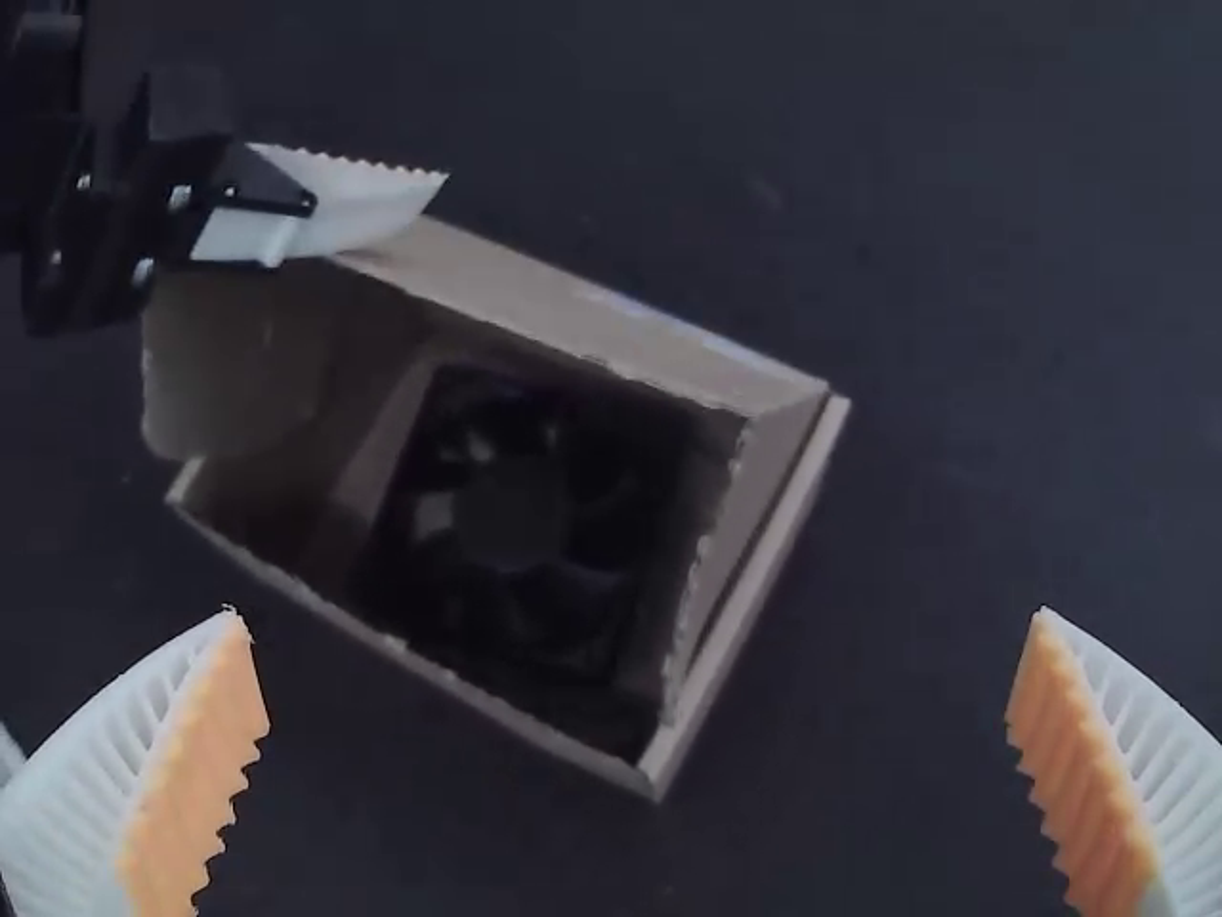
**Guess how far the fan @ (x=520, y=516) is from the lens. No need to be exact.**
37cm

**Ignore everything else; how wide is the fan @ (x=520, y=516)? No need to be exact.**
10cm

